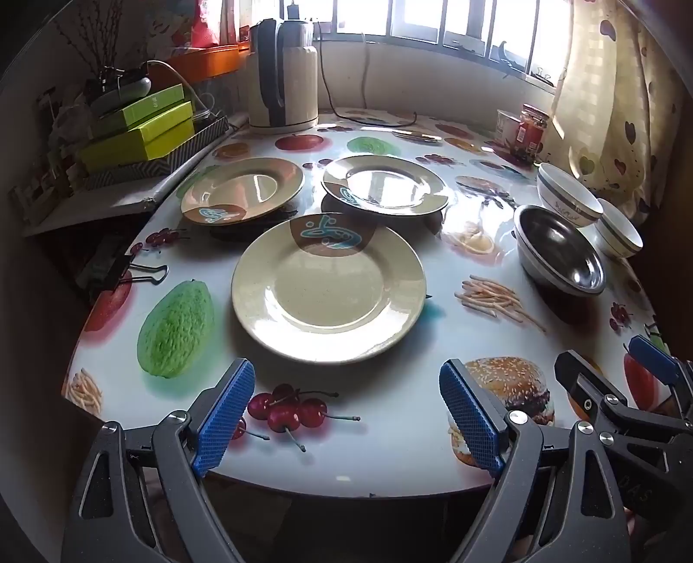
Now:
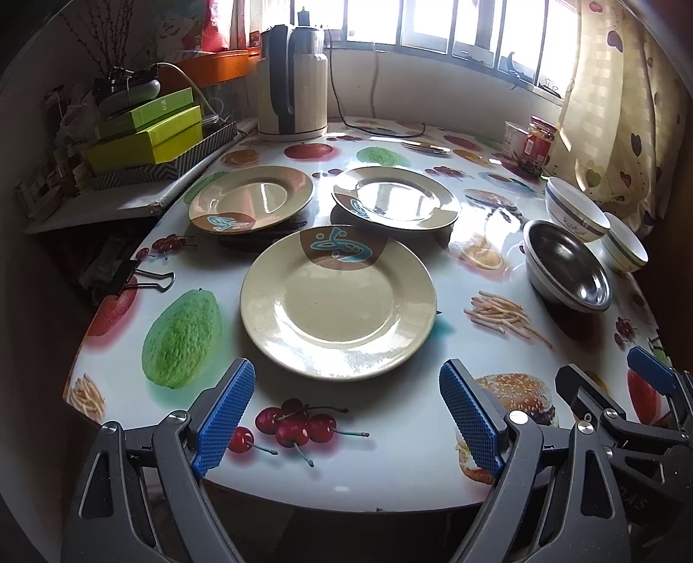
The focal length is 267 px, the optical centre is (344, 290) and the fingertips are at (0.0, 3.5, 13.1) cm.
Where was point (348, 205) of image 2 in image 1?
[337, 193]
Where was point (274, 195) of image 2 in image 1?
[264, 186]
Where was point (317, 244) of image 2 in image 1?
[306, 231]
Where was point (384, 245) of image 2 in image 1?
[373, 231]
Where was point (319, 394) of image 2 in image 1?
[310, 378]
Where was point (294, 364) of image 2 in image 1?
[284, 349]
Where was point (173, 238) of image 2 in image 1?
[166, 232]
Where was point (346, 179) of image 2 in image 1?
[336, 169]
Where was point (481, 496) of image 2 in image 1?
[475, 481]
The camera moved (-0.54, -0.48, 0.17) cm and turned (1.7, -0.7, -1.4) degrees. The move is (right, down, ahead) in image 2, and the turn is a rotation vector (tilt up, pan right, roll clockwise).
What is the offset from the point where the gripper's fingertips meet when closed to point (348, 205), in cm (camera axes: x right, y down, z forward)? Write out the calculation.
Match in image 1: (337, 193)
Lens distortion: small
Without the rotation = (337, 193) rotated by (-1.7, 0.7, 1.4) degrees = (343, 202)
Disparity in x = 343 − 348 = -5 px, too small to triangulate
Depth by eye ≈ 25.7 cm
Right of the camera ≈ 0.4 cm
Down from the camera ≈ -8.5 cm
Offset = (right, down, depth) − fingertips = (0.4, -8.5, 25.7) − (0.0, 3.5, 13.1) = (0.4, -12.0, 12.6) cm
Between the fingers? no
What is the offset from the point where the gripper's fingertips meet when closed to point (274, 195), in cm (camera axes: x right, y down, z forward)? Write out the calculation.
Match in image 1: (264, 186)
Lens distortion: small
Without the rotation = (264, 186) rotated by (-1.7, 0.7, 1.4) degrees = (271, 194)
Disparity in x = 271 − 274 = -3 px, too small to triangulate
Depth by eye ≈ 28.8 cm
Right of the camera ≈ -8.2 cm
Down from the camera ≈ -11.0 cm
Offset = (right, down, depth) − fingertips = (-8.2, -11.0, 28.8) − (0.0, 3.5, 13.1) = (-8.2, -14.5, 15.7) cm
Between the fingers? no
